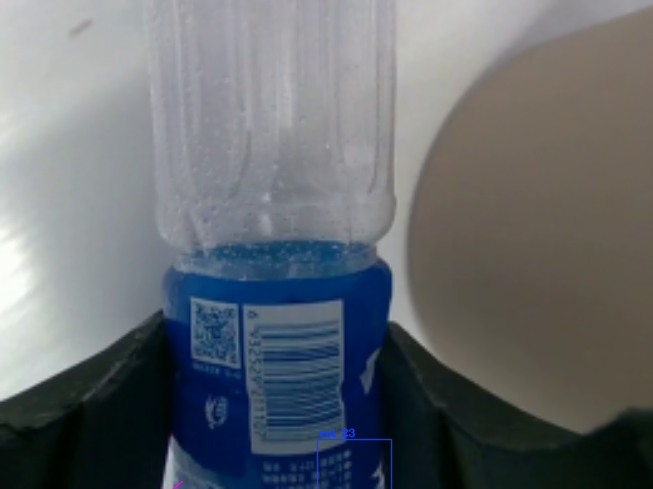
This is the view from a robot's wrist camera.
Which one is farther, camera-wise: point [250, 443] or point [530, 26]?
point [530, 26]
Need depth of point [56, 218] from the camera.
~15.2cm
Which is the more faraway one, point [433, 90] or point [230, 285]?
point [433, 90]
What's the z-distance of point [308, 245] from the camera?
~12.0cm
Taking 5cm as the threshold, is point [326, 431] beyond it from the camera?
yep
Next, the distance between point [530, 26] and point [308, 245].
~14.3cm
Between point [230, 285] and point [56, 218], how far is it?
~7.3cm
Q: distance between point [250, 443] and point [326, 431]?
~1.7cm
